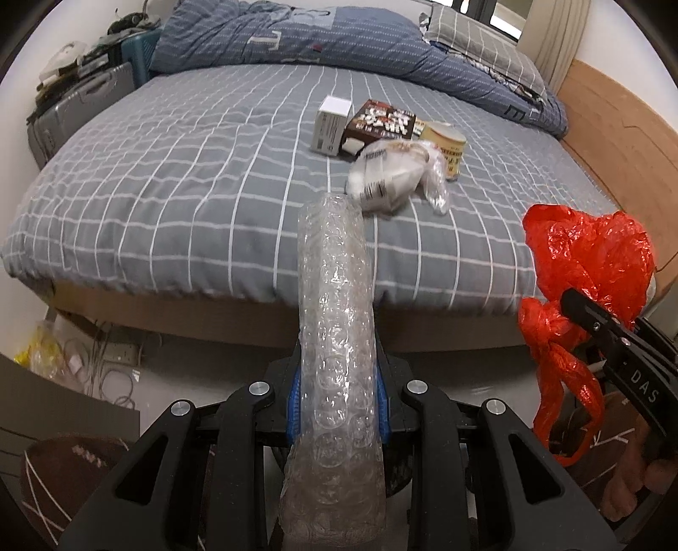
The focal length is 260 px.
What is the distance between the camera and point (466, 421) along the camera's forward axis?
0.064m

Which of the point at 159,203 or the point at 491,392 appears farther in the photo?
the point at 491,392

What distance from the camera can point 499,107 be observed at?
31.24 inches

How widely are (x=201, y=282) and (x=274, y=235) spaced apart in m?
0.094

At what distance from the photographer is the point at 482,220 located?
296 millimetres

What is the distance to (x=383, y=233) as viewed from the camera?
0.262 m

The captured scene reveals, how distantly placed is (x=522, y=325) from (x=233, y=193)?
290 millimetres

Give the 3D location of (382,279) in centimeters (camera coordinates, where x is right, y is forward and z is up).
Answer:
(4.6, 25.9, -0.1)

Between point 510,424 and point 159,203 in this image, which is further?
point 159,203

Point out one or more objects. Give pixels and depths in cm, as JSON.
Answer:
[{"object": "checked bed", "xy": [170, 191], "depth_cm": 25.6}, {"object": "yellow can", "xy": [447, 144], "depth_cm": 30.3}, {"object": "dark carton", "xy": [382, 123], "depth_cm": 33.0}]

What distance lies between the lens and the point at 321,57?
0.719m

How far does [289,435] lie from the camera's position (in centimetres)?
6.4

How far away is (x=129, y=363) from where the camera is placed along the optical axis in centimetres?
56.1

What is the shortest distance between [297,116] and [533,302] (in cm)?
44.9

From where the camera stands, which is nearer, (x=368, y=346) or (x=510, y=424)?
(x=510, y=424)

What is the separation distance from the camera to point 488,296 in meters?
0.275

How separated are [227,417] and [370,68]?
1112 millimetres

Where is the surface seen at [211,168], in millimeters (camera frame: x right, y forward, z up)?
(-161, 287, 142)
